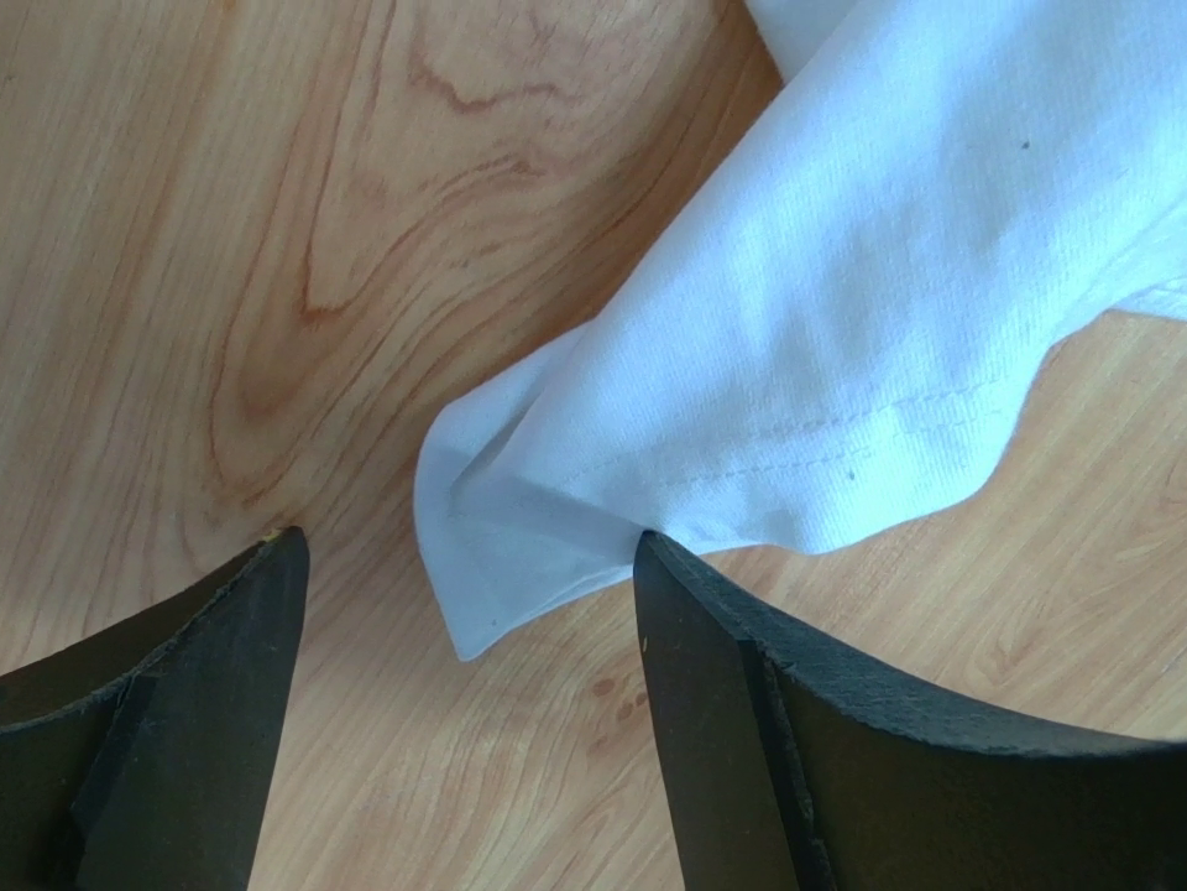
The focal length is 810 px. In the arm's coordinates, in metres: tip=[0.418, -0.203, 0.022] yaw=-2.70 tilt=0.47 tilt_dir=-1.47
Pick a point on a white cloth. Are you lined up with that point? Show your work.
White cloth: at (983, 183)
Where the gripper would land: (468, 548)
Offset right in the image ≈ 0.065 m
Offset up in the image ≈ 0.069 m
Image right, in the arm's axes = (cos(yaw), sin(yaw)) = (cos(-2.70), sin(-2.70)) = (-0.904, -0.427)
Image up, in the arm's axes = (-sin(yaw), cos(yaw)) = (0.427, -0.904)
Move = offset right × image right + offset up × image up = 0.065 × (-0.904, -0.427) + 0.069 × (0.427, -0.904) = (-0.029, -0.090) m
Goal = tip + move = (0.418, -0.203) + (-0.029, -0.090) = (0.389, -0.293) m
Length of the move = √((-0.029)² + (-0.090)²) = 0.095 m
Lined up (within 0.02 m)? 0.095 ≥ 0.02, so no
